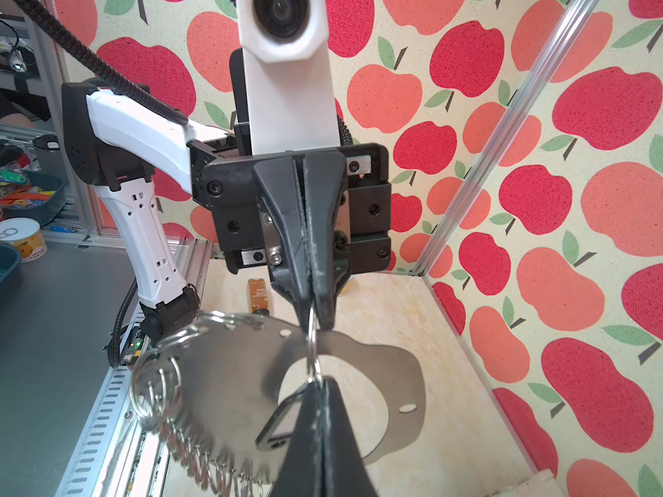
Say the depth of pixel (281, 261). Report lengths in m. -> Around 0.145 m.
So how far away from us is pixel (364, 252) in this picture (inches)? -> Around 6.4 in.
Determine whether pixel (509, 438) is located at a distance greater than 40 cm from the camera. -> yes
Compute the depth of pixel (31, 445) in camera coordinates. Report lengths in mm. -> 405 mm, roughly.
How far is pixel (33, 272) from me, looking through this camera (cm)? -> The camera is 58.7 cm from pixel (33, 272).
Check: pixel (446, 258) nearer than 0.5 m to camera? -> no
